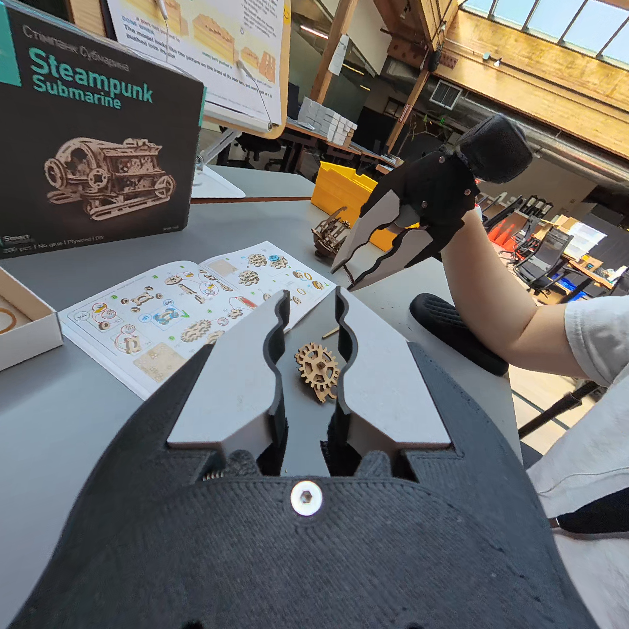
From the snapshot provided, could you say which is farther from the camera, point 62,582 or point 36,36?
point 36,36

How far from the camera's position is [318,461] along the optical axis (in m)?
0.205

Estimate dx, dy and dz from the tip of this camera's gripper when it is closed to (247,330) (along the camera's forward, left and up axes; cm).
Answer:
(-5.2, 2.5, -2.0)

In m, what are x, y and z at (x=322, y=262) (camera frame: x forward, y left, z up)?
(0.476, -0.015, 0.094)

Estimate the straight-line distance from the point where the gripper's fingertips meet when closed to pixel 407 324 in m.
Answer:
0.316

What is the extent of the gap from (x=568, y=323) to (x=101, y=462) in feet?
1.604

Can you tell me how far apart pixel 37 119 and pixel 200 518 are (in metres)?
0.291

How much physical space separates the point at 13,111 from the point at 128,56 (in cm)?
9.4

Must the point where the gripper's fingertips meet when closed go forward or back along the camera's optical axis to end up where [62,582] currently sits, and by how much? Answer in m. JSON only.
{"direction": "back", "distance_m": 0.109}

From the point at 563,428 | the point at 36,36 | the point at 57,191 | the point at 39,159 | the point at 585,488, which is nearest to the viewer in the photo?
the point at 36,36

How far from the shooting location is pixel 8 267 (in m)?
0.221

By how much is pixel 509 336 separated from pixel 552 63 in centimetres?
770.3

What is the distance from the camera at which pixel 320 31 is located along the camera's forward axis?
4.869m

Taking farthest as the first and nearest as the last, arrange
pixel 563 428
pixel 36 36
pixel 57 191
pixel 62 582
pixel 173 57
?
pixel 563 428 → pixel 173 57 → pixel 57 191 → pixel 36 36 → pixel 62 582

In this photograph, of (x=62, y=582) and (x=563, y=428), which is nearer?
(x=62, y=582)

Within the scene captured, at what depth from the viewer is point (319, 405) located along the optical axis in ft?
0.801

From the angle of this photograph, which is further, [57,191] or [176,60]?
[176,60]

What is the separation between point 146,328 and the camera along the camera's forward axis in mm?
223

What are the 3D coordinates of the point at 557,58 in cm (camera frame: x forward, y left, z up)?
(485.7, -447.7, 470.6)

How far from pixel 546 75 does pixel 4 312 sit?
8041 millimetres

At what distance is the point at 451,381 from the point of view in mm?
79

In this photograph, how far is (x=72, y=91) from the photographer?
0.197 metres

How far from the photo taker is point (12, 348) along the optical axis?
0.162 meters

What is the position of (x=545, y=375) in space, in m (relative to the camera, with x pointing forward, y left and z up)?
(2.227, -1.951, -0.513)

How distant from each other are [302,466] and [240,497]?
16.7cm

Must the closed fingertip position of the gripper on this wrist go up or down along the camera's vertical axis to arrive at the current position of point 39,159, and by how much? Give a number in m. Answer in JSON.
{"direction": "up", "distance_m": 0.106}

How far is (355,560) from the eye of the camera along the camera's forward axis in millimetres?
43
